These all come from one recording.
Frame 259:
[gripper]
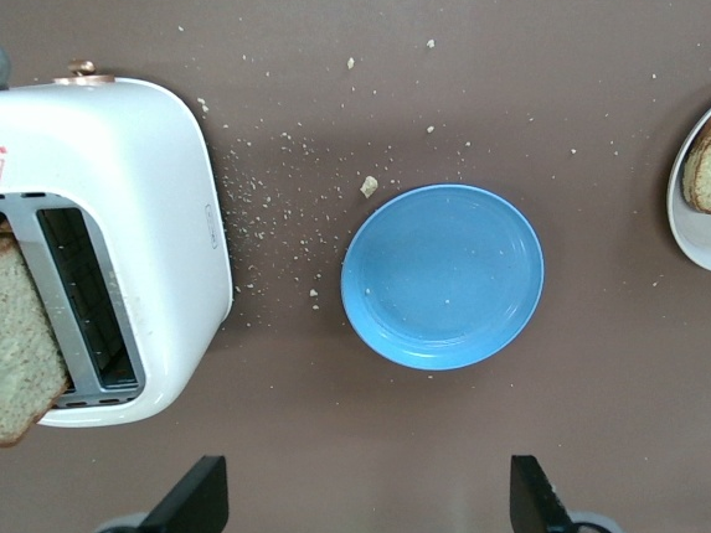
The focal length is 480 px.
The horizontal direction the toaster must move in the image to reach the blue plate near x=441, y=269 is right.
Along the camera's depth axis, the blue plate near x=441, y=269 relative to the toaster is farther.
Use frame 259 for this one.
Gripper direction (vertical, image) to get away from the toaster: down.
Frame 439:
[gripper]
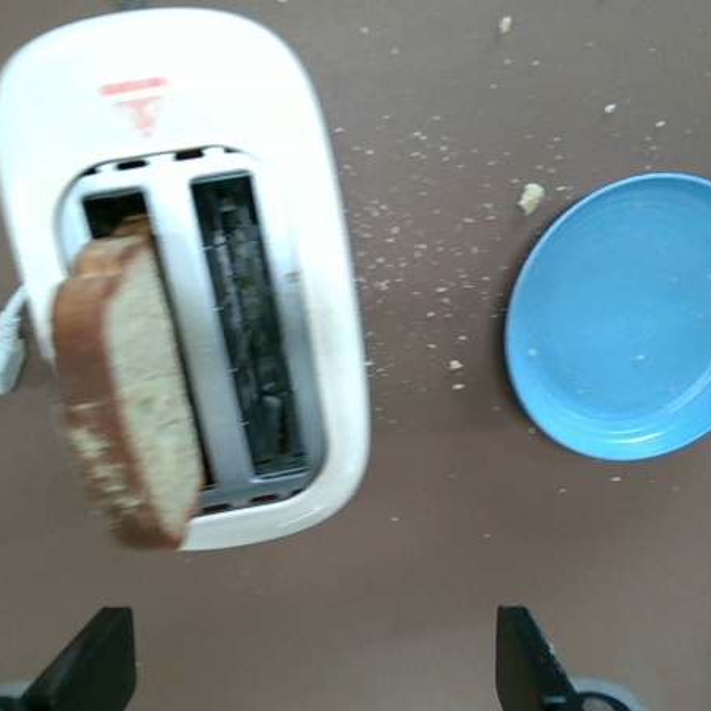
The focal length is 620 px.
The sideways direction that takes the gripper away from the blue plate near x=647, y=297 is left.
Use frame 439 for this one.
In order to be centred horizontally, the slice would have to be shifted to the right.
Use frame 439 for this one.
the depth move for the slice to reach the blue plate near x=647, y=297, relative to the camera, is farther
